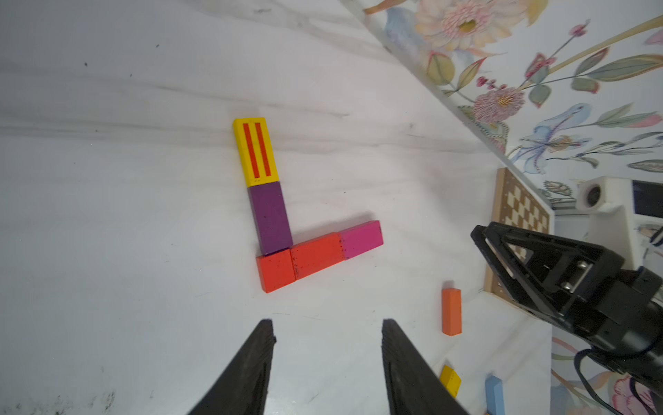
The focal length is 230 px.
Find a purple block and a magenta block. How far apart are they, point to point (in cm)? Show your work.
Purple block: at (269, 217), depth: about 21.4 cm
Magenta block: at (361, 239), depth: about 26.6 cm
Difference in the image plane: about 9.5 cm
Depth difference = 26.6 - 21.4 = 5.2 cm
Straight-line distance = sqrt(difference in the image plane^2 + depth difference^2) = sqrt(9.5^2 + 5.2^2) = 10.8 cm
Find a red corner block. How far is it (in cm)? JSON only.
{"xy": [275, 269], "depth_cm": 21.2}
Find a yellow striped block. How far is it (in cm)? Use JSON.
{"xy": [255, 151], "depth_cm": 21.1}
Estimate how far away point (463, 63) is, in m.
0.382
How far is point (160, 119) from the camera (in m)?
0.188
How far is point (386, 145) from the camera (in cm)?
32.0
